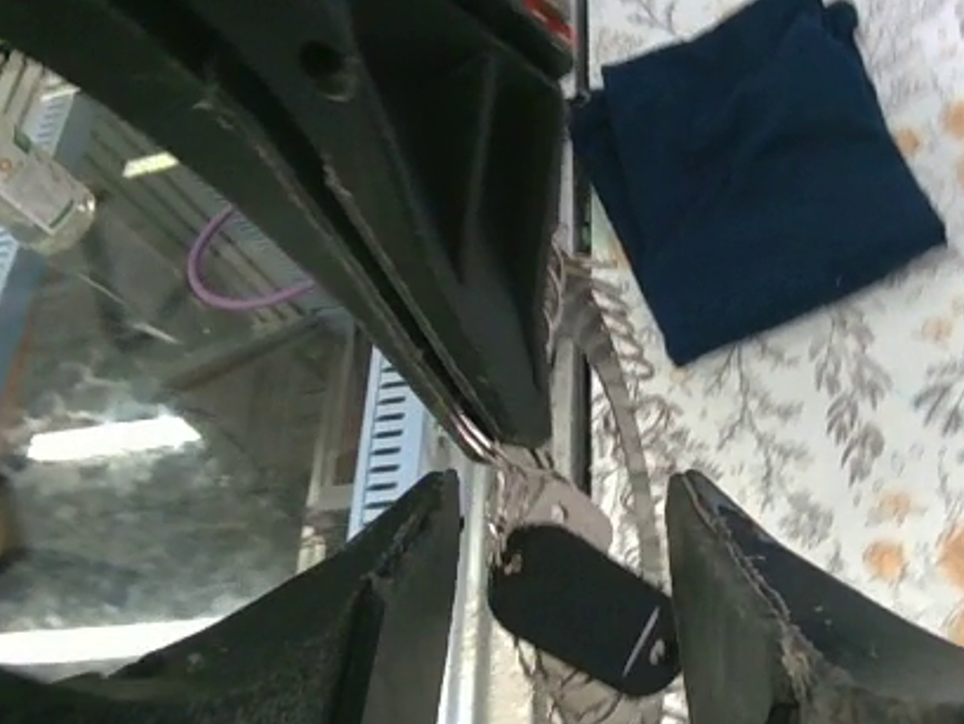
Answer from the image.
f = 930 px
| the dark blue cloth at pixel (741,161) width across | 16.1 cm |
